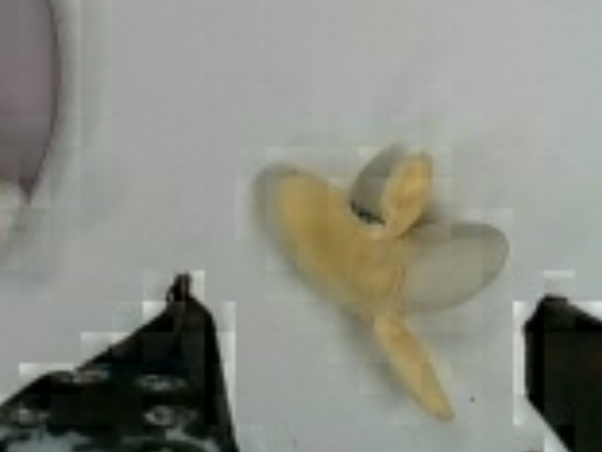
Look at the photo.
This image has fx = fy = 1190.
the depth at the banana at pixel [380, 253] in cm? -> 58.8 cm.
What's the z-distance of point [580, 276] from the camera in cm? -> 60.9 cm.
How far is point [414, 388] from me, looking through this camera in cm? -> 59.9 cm.
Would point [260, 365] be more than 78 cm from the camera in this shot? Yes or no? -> No.
